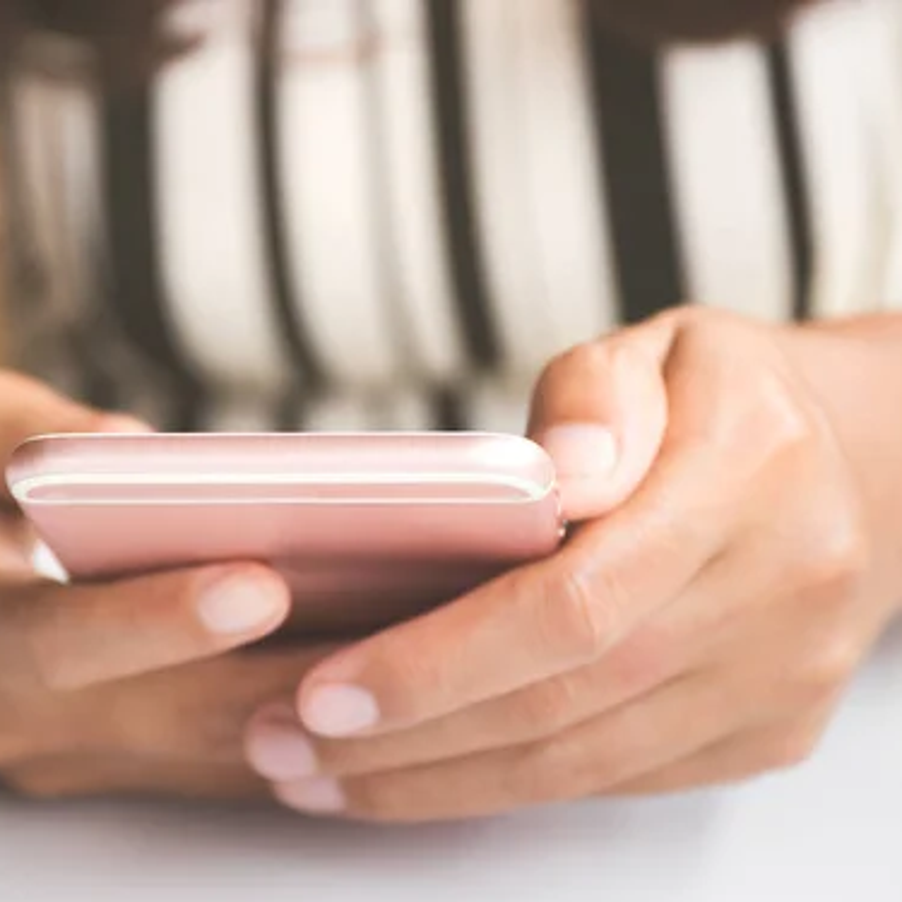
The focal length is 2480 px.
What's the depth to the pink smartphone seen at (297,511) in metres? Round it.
0.31

